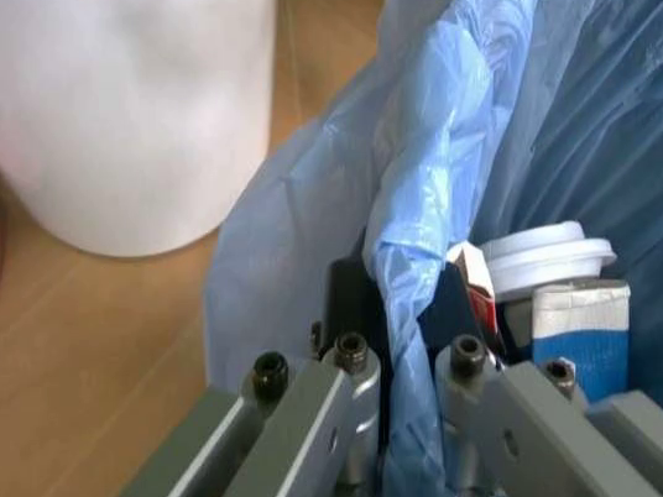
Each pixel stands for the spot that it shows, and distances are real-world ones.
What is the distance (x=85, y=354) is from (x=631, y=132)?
48.1 centimetres

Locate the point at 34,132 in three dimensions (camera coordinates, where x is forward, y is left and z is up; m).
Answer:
(0.365, 0.257, 0.075)

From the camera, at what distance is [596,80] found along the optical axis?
17.8 cm

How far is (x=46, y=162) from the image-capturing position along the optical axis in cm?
38.9

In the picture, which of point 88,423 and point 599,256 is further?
point 88,423

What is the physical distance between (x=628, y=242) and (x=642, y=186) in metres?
0.024

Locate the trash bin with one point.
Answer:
(276,267)

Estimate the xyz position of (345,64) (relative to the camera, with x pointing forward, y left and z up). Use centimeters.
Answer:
(67.4, -2.6, 22.9)

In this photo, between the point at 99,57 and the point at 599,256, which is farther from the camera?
the point at 99,57

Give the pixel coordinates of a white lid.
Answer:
[544,256]

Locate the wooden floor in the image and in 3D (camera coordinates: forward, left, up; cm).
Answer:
(97, 360), at (42.9, 24.0, -8.7)

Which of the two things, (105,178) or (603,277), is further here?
(105,178)

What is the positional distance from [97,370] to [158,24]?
0.279m

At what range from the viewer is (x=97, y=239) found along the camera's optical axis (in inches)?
17.93

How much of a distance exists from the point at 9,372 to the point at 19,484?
8.4 centimetres

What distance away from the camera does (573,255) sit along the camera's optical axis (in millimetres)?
196

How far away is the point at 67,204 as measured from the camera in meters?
0.425

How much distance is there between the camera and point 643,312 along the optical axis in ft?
0.653

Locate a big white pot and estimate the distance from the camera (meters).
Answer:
(121, 88), 0.317 meters

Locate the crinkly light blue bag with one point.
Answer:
(455,139)

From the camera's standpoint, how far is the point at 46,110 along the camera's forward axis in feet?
1.114

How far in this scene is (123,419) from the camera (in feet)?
1.346
